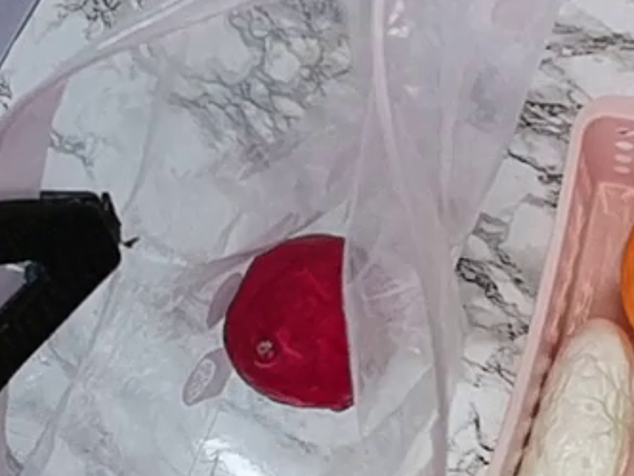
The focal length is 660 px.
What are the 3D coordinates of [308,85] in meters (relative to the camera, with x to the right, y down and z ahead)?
(-0.005, -0.100, 0.426)

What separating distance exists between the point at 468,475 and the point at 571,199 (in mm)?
160

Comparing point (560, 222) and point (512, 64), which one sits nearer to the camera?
point (560, 222)

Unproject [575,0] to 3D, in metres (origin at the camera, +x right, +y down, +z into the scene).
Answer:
(0.159, -0.139, 0.361)

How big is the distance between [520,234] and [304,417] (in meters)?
0.162

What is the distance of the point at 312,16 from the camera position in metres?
0.434

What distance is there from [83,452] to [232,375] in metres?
0.138

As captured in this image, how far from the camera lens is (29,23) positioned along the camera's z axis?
0.567m

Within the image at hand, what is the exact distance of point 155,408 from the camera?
423 mm

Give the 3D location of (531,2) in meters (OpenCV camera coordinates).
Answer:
(0.132, -0.138, 0.366)

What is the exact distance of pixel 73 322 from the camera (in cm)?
46.7

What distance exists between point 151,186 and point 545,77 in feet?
0.908

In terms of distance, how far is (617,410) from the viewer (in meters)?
0.274

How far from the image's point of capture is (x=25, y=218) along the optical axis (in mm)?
115

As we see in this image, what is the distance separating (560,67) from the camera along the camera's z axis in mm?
359

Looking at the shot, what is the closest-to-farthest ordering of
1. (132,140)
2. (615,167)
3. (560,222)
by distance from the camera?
1. (560,222)
2. (615,167)
3. (132,140)

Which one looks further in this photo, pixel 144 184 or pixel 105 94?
pixel 105 94

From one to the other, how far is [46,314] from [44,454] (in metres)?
0.392

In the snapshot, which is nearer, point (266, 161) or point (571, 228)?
point (571, 228)

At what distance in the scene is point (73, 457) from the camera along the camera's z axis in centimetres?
44.3

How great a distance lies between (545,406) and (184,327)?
0.238 metres

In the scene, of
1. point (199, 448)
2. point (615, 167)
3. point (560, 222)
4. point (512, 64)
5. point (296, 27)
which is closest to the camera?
point (560, 222)

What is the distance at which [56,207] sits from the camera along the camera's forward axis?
119 millimetres
